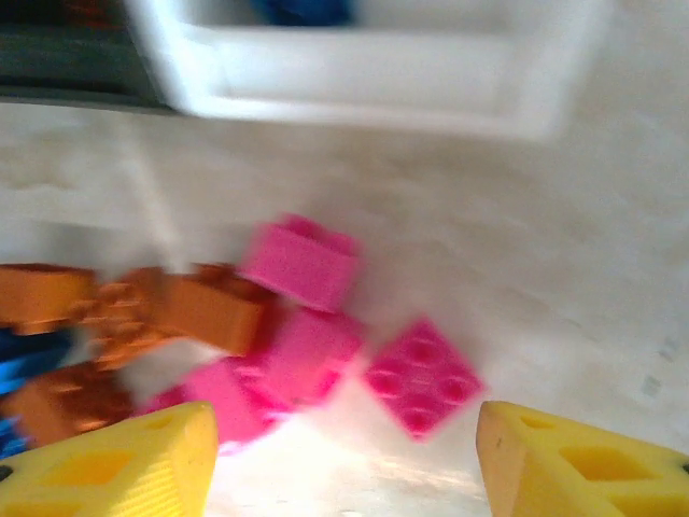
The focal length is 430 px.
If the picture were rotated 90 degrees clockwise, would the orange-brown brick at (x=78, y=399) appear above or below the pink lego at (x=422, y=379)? above
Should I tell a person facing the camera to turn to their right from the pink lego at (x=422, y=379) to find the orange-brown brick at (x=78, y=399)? yes
